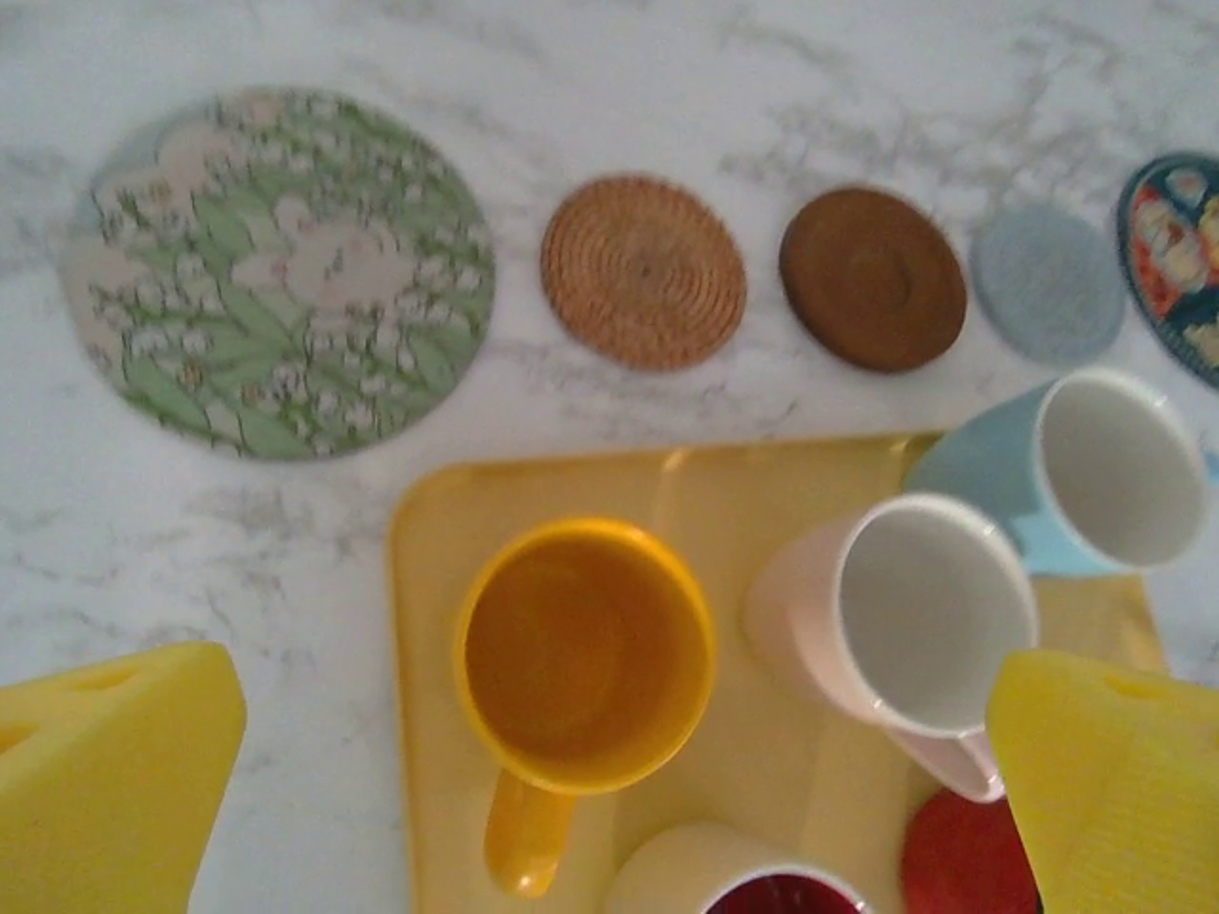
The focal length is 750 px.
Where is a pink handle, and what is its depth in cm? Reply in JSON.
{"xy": [962, 766], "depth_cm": 26.6}
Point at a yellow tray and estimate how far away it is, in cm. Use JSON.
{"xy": [814, 781], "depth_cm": 33.0}
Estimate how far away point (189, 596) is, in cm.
28.9
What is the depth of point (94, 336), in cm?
30.4
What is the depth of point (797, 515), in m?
0.36
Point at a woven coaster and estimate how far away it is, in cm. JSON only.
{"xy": [640, 265], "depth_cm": 37.4}
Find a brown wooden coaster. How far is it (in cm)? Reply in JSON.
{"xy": [873, 284], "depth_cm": 40.3}
